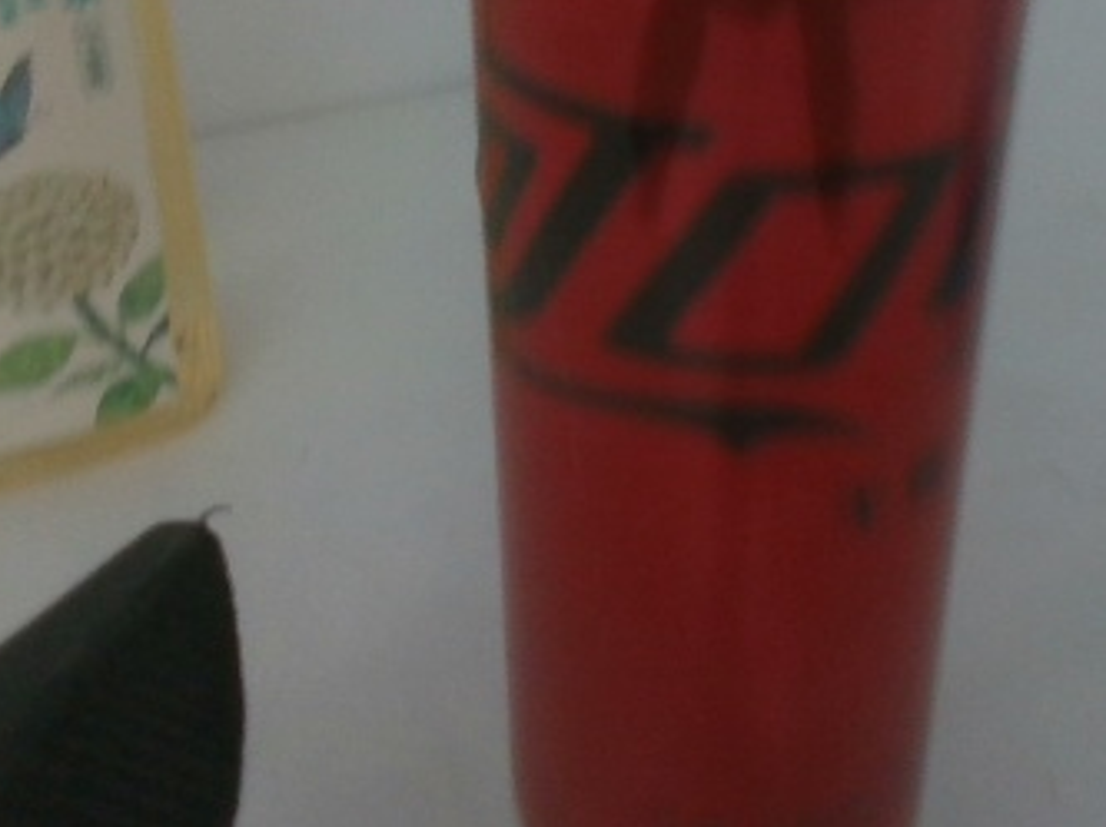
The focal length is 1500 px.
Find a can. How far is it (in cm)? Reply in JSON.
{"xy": [758, 237], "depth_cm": 15.0}
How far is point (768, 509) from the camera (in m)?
0.165
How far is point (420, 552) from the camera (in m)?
0.272
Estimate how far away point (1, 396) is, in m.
0.263
